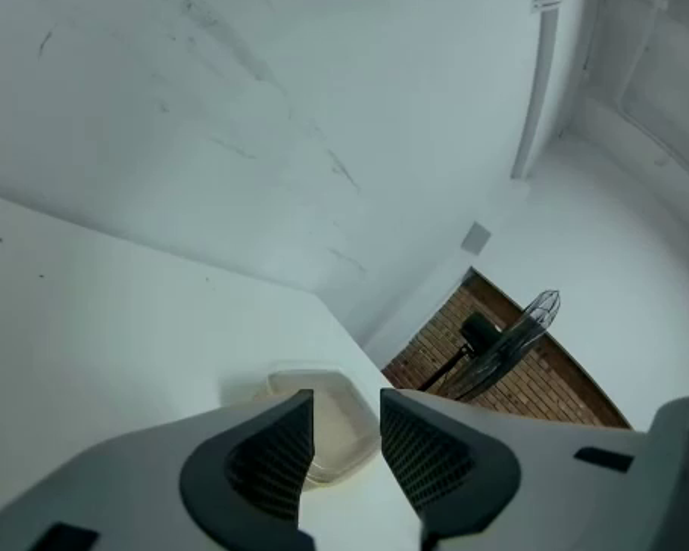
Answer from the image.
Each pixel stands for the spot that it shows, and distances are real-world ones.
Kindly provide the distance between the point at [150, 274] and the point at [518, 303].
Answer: 189.0 cm
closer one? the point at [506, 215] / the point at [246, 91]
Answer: the point at [246, 91]
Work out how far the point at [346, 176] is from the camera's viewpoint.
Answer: 45.3 cm
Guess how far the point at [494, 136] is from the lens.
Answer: 81.2 cm
